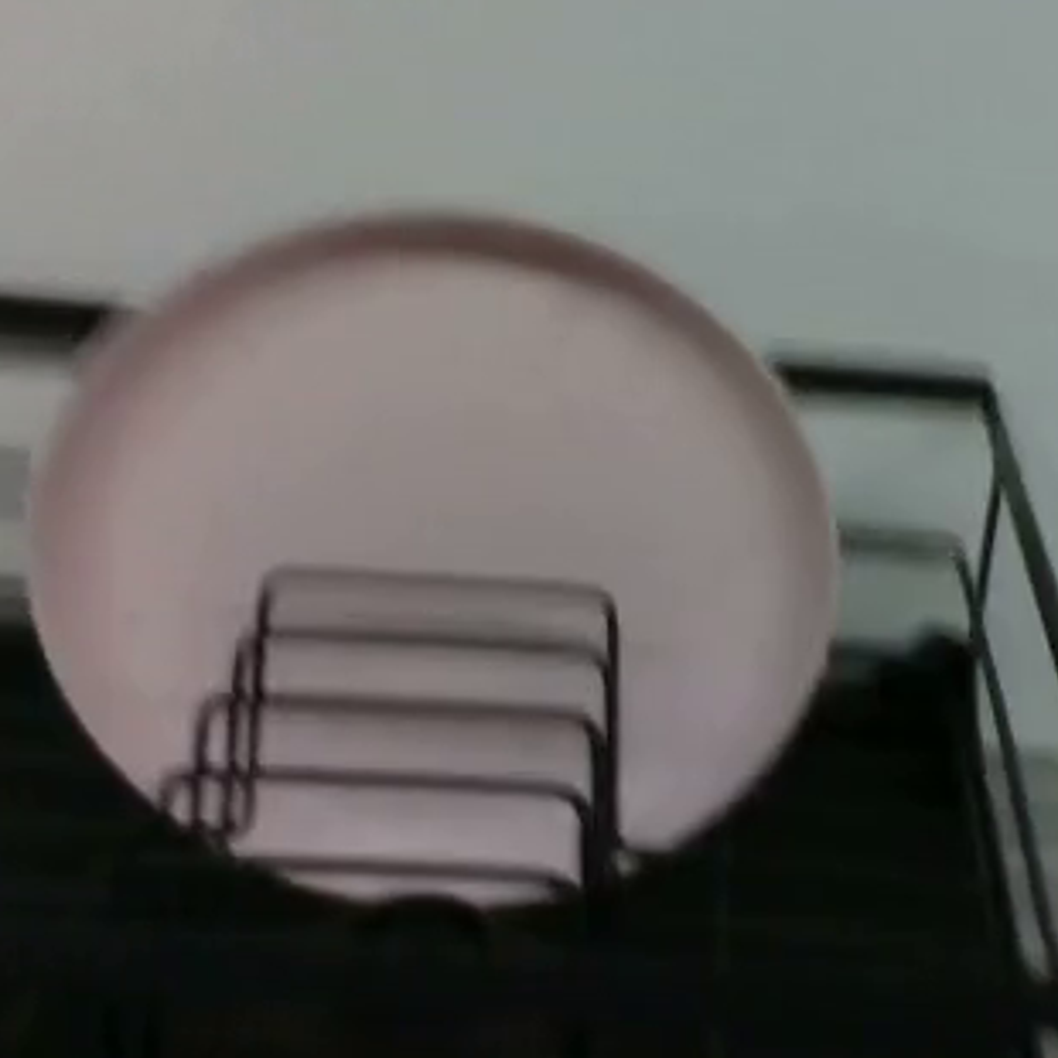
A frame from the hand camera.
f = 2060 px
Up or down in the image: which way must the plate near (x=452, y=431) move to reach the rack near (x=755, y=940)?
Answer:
Down.
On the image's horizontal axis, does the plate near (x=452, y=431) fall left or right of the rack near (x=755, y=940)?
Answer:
Left.
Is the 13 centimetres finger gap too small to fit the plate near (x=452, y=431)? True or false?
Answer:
True.
